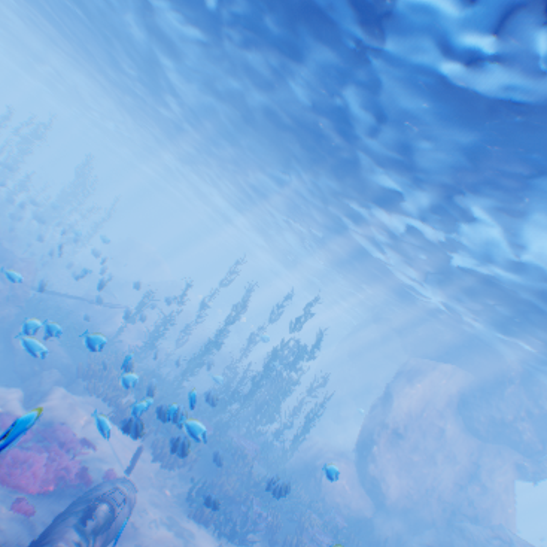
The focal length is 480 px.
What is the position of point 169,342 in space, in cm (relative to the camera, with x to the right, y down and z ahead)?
(-784, 539, 3623)

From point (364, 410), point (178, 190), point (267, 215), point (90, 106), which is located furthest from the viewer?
point (178, 190)

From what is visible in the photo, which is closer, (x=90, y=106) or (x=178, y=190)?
(x=90, y=106)

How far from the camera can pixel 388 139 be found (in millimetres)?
14177

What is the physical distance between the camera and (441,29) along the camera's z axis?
9.34m

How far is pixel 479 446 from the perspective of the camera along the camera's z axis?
78.7ft

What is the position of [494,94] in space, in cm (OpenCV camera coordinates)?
(442, -350, 978)

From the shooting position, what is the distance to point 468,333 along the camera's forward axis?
26278mm

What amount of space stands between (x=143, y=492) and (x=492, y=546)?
47.4 ft

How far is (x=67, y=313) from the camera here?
25865 mm

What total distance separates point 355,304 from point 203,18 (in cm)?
3235

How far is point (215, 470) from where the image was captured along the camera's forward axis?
1822cm

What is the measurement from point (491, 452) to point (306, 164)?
57.3 feet

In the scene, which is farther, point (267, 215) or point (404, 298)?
point (267, 215)

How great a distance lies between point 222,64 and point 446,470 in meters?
21.0

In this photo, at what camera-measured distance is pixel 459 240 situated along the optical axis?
16.7 meters

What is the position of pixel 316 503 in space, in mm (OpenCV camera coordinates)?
(2011, 10549, 20709)

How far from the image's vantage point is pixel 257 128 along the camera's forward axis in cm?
2110

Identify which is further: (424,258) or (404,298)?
(404,298)

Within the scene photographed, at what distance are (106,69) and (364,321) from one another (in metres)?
27.4

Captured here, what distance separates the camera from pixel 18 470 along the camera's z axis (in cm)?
1034

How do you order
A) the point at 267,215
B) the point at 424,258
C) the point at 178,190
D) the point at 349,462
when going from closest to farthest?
the point at 424,258 < the point at 349,462 < the point at 267,215 < the point at 178,190

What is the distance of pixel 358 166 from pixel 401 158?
2.76 metres
